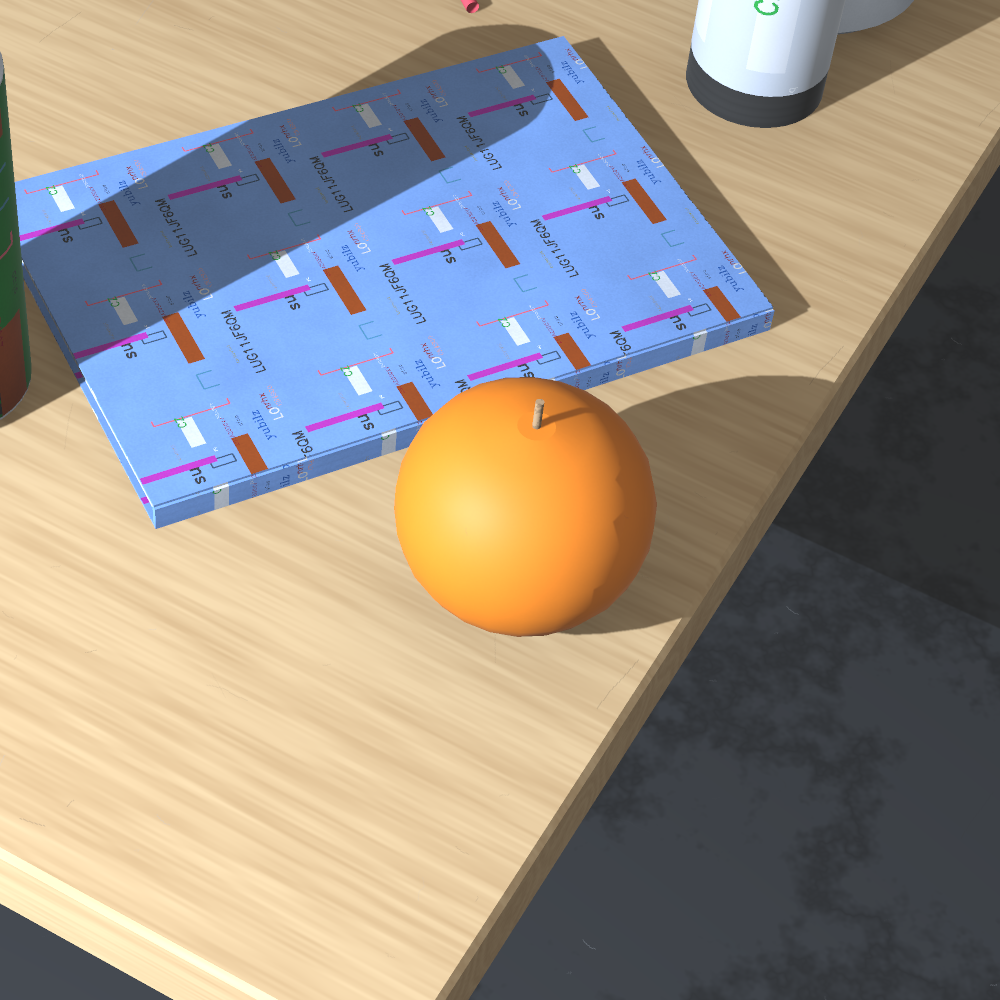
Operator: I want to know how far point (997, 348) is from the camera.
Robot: 195.2 centimetres.
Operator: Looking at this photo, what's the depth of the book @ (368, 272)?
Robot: 82.3 centimetres.
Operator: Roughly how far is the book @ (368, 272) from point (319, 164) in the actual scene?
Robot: 5.5 centimetres.
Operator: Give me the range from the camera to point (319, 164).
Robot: 85.5 centimetres.
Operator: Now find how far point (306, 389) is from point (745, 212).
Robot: 18.5 centimetres.
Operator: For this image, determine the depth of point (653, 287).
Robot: 83.0 centimetres.
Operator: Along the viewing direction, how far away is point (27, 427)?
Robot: 78.1 centimetres.
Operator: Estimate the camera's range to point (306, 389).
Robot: 78.7 centimetres.
